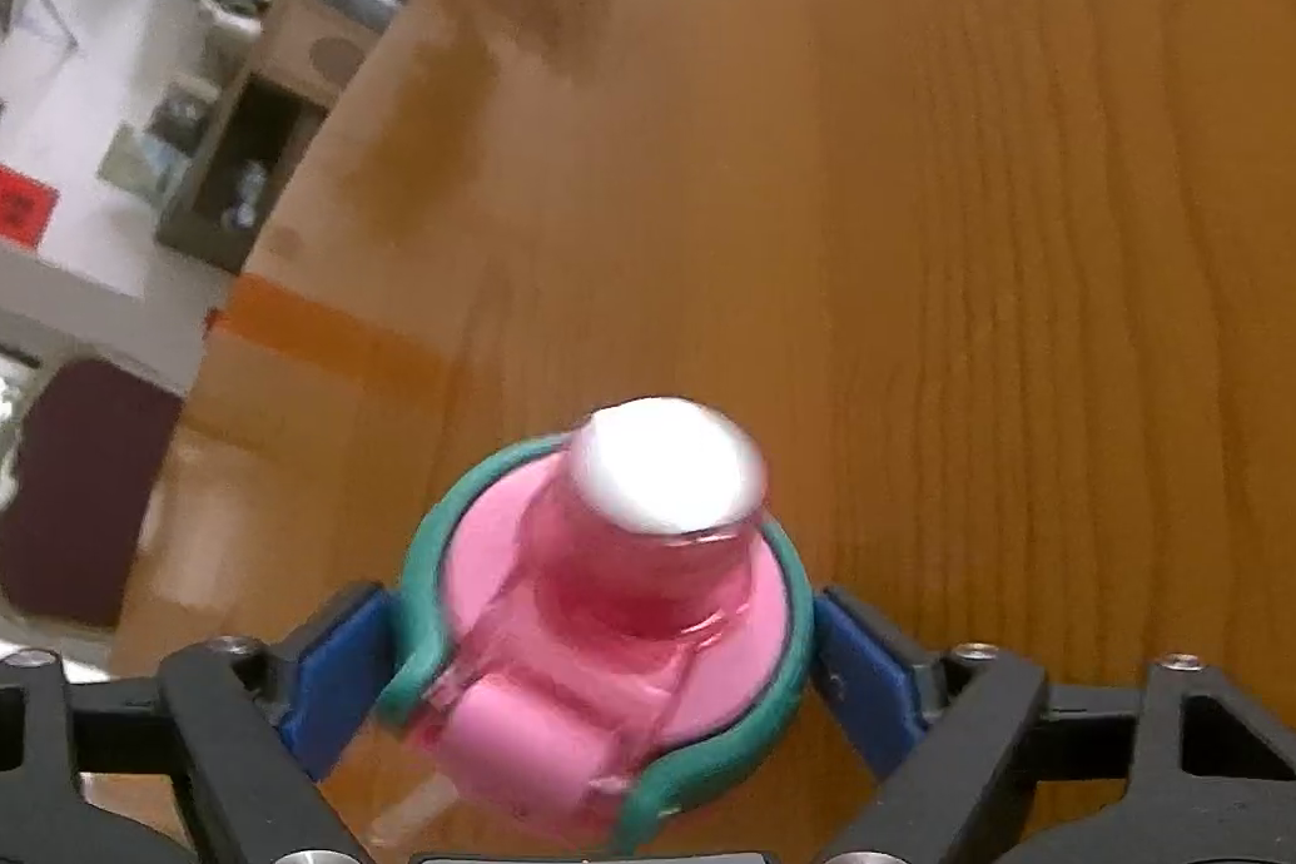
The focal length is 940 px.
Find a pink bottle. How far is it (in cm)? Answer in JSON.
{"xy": [612, 582], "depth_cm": 11.1}
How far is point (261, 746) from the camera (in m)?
0.08
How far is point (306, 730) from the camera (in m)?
0.10
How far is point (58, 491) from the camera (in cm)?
96.7
